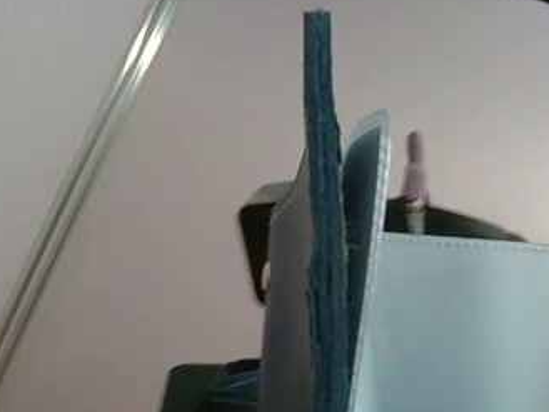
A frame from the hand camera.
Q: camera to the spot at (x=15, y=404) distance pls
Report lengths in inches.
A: 36.1 inches
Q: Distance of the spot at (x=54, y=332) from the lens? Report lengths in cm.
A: 92.3 centimetres
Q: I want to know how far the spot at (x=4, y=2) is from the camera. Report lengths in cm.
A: 75.0 centimetres
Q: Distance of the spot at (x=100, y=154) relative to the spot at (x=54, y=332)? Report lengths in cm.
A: 25.9 centimetres
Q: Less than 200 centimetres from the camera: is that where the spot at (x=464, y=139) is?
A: Yep
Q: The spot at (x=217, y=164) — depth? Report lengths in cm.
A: 90.6 centimetres
